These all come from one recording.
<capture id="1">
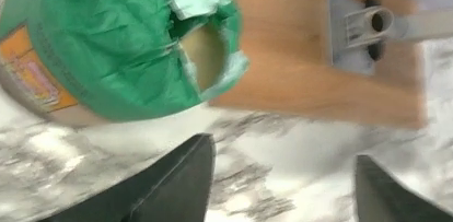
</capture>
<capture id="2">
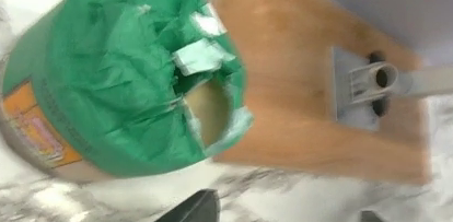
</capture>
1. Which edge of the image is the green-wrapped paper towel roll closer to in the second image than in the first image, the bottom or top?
bottom
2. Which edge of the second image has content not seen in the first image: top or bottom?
top
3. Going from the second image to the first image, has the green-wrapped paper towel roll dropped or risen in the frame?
risen
